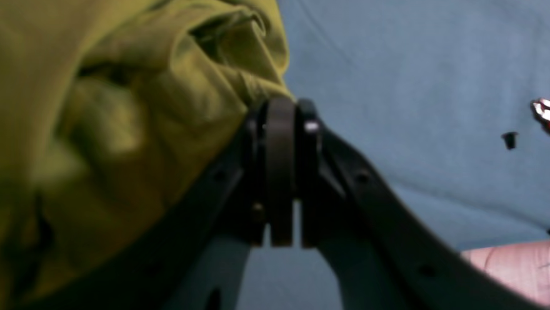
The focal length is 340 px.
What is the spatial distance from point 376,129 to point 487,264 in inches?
5.30

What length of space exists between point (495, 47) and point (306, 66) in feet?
0.613

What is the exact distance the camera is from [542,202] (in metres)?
0.281

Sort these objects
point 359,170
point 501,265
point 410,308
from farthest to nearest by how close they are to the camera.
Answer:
1. point 501,265
2. point 359,170
3. point 410,308

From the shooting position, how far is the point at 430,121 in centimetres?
27.8

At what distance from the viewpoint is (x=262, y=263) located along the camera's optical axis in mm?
236

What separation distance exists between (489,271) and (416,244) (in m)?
0.253

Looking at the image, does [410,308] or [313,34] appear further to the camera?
[313,34]

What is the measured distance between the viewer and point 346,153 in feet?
0.295

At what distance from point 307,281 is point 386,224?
7.36 inches

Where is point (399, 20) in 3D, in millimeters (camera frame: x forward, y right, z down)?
(294, 111, -119)

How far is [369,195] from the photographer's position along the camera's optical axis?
0.076 metres

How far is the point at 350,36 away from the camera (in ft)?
0.924

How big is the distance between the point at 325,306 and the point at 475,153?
0.574 ft

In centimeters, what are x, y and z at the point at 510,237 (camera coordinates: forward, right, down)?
(27.0, 19.2, 6.6)

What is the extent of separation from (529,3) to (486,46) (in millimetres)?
81

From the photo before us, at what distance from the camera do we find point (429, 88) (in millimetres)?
284

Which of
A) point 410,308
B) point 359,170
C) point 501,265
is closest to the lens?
point 410,308

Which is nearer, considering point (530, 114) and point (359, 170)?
point (359, 170)

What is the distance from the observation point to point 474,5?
31.2 centimetres

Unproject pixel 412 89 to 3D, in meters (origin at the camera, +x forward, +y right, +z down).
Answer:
(0.281, 0.116, -0.055)

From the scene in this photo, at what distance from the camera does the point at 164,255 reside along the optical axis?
6.1cm
